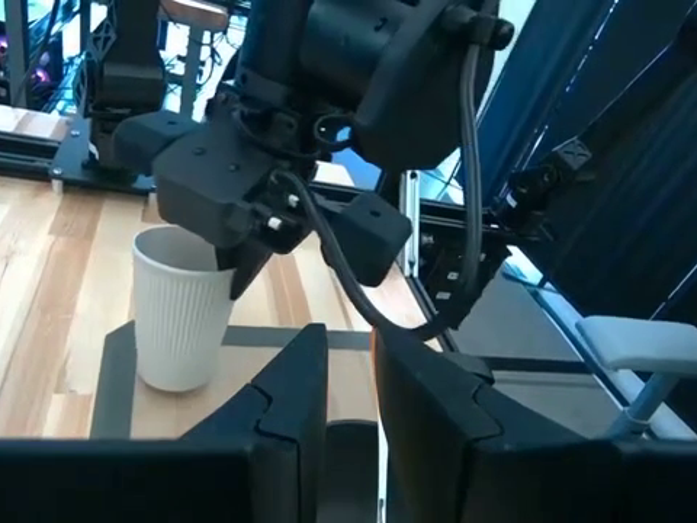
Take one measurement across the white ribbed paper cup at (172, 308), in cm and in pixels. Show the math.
Actual size ≈ 6.8 cm
Edges: (134, 308), (231, 308)
Size in pixels = 231 - 134 = 97 px
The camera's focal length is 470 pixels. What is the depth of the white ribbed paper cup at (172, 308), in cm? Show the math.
Distance = focal length · actual size / size in pixels = 470 · 6.8 / 97 = 32.9 cm
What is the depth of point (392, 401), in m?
0.090
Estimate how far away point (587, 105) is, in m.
2.249
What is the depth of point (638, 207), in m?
2.007
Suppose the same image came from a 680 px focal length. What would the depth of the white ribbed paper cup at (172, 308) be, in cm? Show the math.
Distance = focal length · actual size / size in pixels = 680 · 6.8 / 97 = 47.7 cm
